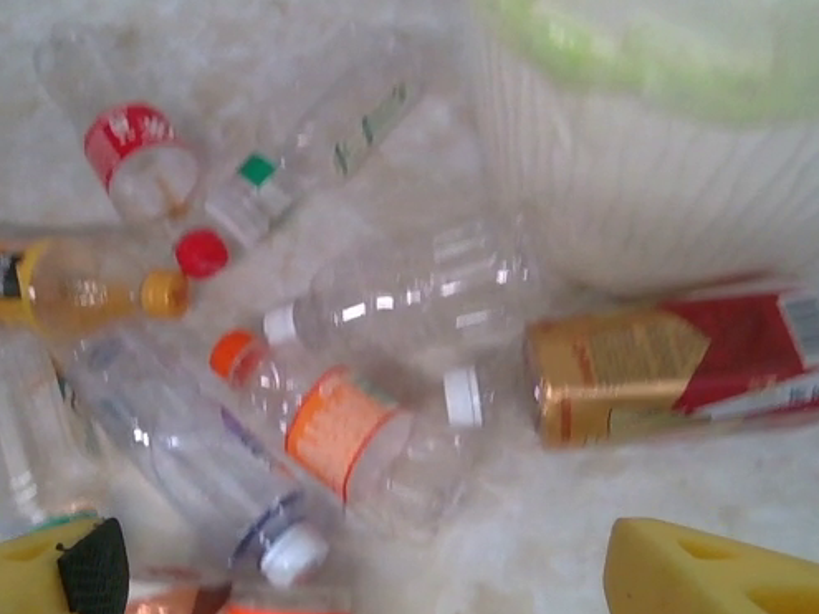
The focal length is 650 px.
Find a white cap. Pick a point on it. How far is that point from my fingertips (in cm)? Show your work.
Where the fingertips would meet: pixel (365, 550), depth ≈ 9.3 cm
White cap: pixel (296, 555), depth ≈ 30.9 cm
Ahead = object depth - fingertip depth = 30.9 - 9.3 = 21.6 cm
Right of the fingertips ≈ -3.1 cm
Down from the fingertips ≈ 8.4 cm
Straight-line distance = √(ahead² + right² + down²) = √(21.6² + (-3.1)² + 8.4²) = 23.4 cm
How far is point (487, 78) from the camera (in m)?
0.294
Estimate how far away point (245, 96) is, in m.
0.493
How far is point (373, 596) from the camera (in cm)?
33.5
